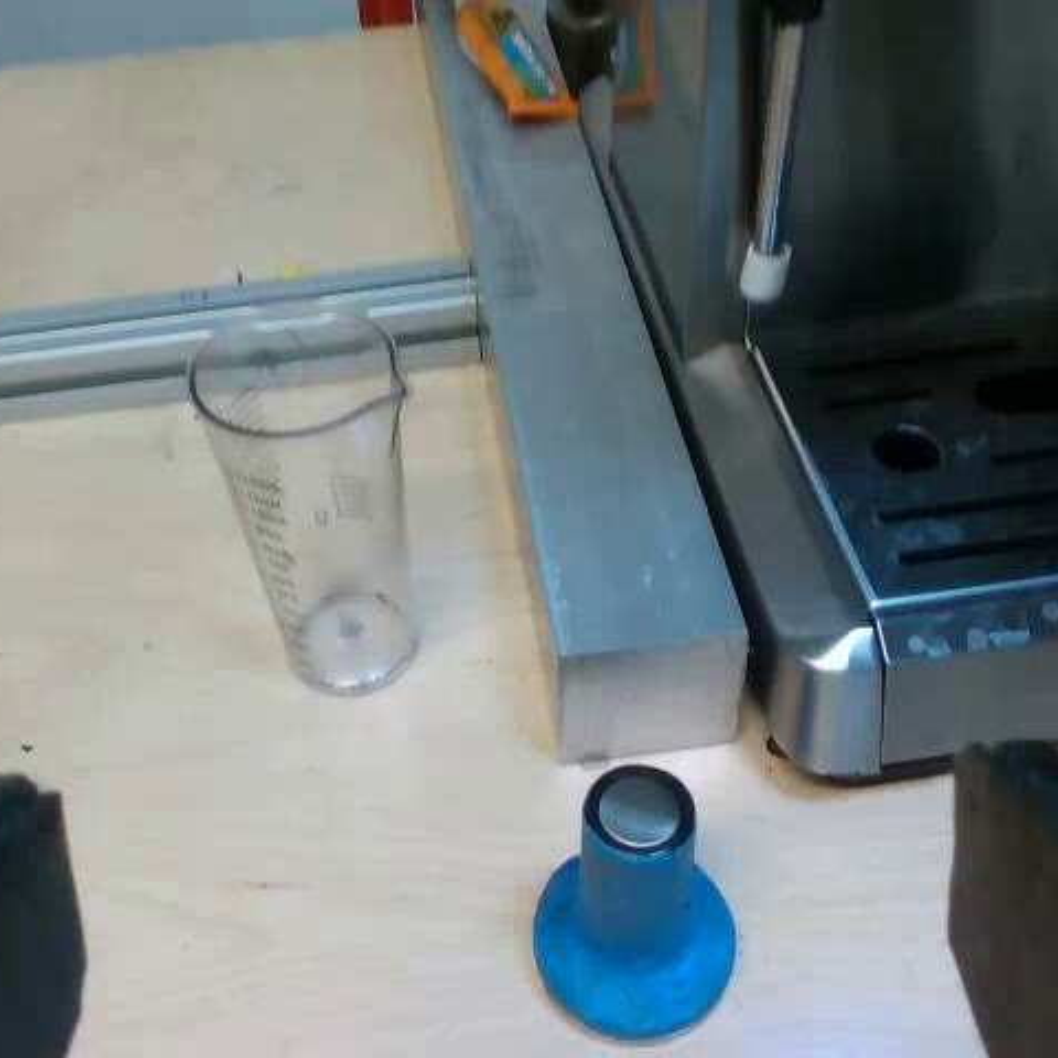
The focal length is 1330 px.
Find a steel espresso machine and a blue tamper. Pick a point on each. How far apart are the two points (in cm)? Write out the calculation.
Steel espresso machine: pixel (889, 214), depth ~ 39.6 cm
Blue tamper: pixel (633, 926), depth ~ 31.1 cm
Difference in the image plane ~ 20.5 cm
Depth difference = 39.6 - 31.1 = 8.5 cm
Distance = sqrt(difference in the image plane**2 + depth difference**2) = sqrt(20.5**2 + 8.5**2) = 22.2 cm
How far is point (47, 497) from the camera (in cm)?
47.5
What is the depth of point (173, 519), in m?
0.463
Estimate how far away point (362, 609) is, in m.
0.379
